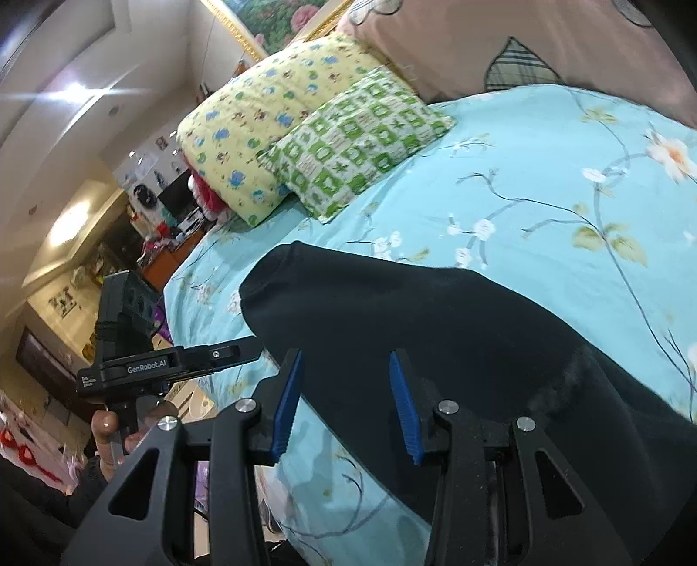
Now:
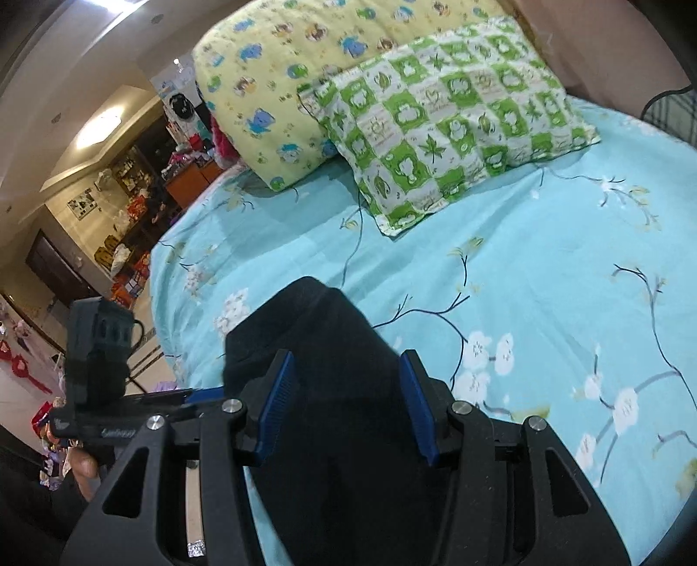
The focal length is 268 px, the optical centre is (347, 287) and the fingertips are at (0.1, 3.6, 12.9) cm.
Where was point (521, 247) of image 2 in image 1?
[400, 195]
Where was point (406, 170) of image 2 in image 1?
[328, 184]
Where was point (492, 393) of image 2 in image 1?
[393, 255]
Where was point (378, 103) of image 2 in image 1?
[305, 151]
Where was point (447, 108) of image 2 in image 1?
[345, 142]
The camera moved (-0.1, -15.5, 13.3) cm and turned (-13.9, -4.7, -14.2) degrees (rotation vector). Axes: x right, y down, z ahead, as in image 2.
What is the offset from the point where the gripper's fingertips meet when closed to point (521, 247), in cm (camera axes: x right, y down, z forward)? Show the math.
Match in image 1: (400, 195)
Lens distortion: large, but it mostly cancels out here
With the camera's turn undone = (400, 195) rotated by (13.9, 4.7, 14.2) degrees = (464, 133)
Disparity in y = 133 − 247 = -114 px
Pixels from centre = 133 − 287 = -154 px
Depth = (focal length × move down − pixels from centre × move ahead) ÷ disparity = (268 × (-15.5) − (-154) × 13.3) ÷ (-114) = (-4154 − (-2048.2)) ÷ (-114) = -2105.8 ÷ (-114) = 18.5 cm
Right of the camera ≈ 14.3 cm
Down from the camera ≈ -3.2 cm
Offset = (right, down, depth) − fingertips = (14.3, -3.2, 18.5) − (0.1, 3.6, 12.9) = (14.2, -6.8, 5.6) cm
Between the fingers? no
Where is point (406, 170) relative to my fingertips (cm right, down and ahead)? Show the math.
Match in image 1: (328, 184)
Lens distortion: small
With the camera's turn undone = (328, 184) rotated by (13.9, 4.7, 14.2) degrees = (387, 101)
Disparity in y = 101 − 170 = -69 px
Pixels from centre = 101 − 287 = -186 px
Depth = (focal length × move down − pixels from centre × move ahead) ÷ disparity = (268 × (-15.5) − (-186) × 13.3) ÷ (-69) = (-4154 − (-2473.8)) ÷ (-69) = -1680.2 ÷ (-69) = 24.4 cm
Right of the camera ≈ 5.8 cm
Down from the camera ≈ -11.6 cm
Offset = (right, down, depth) − fingertips = (5.8, -11.6, 24.4) − (0.1, 3.6, 12.9) = (5.7, -15.2, 11.5) cm
Between the fingers? no
